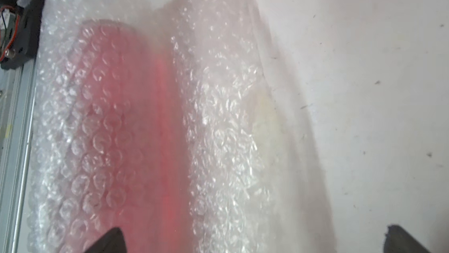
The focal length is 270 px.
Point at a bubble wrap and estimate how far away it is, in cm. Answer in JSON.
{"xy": [191, 180], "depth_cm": 17.5}
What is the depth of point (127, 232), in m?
0.14
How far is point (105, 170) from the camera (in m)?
0.15
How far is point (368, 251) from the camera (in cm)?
12.2
